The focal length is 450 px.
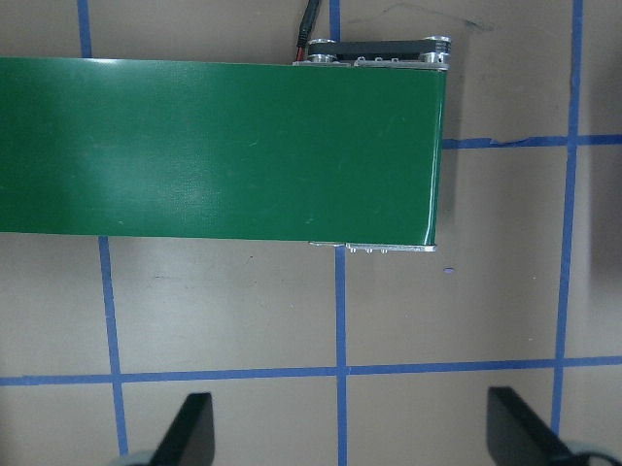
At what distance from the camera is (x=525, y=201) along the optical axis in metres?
0.463

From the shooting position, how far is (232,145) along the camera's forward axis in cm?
38.6

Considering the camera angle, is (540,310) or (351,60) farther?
(540,310)

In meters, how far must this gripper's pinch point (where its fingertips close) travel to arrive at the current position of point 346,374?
0.345

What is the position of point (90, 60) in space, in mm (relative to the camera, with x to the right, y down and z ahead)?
(-190, -142, 376)

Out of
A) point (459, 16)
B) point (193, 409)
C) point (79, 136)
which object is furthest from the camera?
point (459, 16)

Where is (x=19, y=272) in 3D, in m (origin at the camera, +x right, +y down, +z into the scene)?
(-0.309, 0.044, 0.465)

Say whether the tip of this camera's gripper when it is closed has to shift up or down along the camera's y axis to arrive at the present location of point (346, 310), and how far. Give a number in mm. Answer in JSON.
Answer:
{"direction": "down", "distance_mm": 25}

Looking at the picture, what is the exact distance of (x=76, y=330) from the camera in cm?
47.6

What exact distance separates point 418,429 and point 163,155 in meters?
0.395

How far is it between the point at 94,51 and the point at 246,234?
23.8cm

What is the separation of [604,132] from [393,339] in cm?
30.4

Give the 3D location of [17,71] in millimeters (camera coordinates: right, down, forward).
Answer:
(-252, -133, 374)

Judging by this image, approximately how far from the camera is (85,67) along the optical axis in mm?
376

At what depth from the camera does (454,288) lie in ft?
1.564

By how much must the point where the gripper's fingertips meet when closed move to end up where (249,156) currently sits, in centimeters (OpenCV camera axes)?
(-6.9, -12.3, 22.8)

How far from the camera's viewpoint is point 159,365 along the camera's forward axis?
1.589 feet

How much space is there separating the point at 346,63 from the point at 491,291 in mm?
280

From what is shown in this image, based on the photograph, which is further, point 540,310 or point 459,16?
point 540,310

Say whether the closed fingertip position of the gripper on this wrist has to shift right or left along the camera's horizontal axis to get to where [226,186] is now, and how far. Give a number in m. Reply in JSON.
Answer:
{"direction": "left", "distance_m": 0.089}

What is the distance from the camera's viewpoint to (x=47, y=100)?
1.242ft

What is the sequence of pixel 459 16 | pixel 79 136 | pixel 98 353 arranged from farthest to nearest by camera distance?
pixel 98 353 > pixel 459 16 > pixel 79 136

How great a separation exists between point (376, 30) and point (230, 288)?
0.298 metres

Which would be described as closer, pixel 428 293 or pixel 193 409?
pixel 193 409

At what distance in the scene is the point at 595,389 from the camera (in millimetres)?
497

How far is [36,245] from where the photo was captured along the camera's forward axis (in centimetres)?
46.1

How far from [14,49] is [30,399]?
36.5 cm
